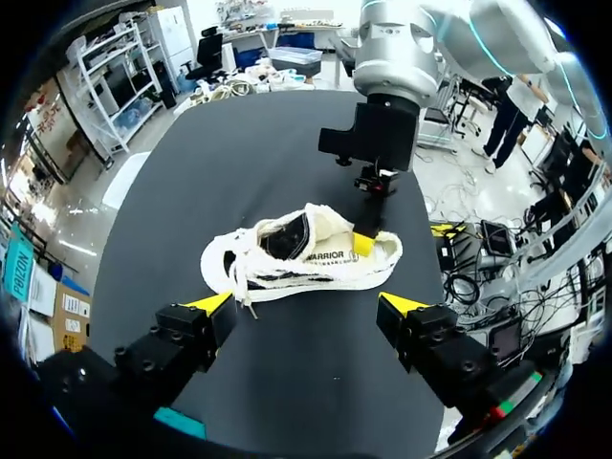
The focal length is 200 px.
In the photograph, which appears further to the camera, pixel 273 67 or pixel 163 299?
pixel 273 67

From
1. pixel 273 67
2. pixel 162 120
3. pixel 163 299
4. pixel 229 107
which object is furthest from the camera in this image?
pixel 162 120

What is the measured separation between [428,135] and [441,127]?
5.72 inches

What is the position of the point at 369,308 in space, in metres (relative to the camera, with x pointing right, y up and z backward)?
(0.082, -0.112, -0.246)

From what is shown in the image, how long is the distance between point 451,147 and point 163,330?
221.1 cm

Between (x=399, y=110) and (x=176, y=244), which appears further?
(x=176, y=244)

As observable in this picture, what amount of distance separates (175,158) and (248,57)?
13.478 ft

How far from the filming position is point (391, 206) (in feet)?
1.064

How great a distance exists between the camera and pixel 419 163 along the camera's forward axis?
4.811 feet

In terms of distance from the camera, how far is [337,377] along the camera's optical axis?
0.662 ft

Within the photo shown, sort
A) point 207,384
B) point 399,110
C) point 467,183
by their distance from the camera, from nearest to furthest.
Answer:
point 399,110, point 207,384, point 467,183

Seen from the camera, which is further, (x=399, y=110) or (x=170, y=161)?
(x=170, y=161)

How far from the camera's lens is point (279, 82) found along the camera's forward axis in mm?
997

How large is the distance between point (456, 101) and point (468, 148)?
55.6 centimetres

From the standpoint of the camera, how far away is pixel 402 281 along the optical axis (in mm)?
261

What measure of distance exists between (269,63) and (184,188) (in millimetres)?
1367

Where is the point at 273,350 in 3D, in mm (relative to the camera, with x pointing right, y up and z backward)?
(-44, -161, -221)

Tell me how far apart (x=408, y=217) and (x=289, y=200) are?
0.671 ft

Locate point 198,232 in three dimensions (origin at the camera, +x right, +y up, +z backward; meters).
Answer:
(-0.186, -0.013, -0.308)

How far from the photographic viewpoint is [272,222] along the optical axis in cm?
21.5

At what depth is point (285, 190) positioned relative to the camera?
0.344 m

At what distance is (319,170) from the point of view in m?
0.365

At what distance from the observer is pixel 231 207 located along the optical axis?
0.330m
